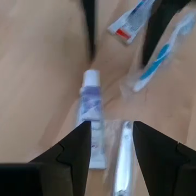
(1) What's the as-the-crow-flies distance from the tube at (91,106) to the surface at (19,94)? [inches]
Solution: 3.1 inches
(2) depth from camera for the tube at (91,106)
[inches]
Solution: 6.9 inches
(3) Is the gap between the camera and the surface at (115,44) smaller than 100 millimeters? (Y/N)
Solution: N
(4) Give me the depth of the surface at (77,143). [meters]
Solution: 0.075 meters
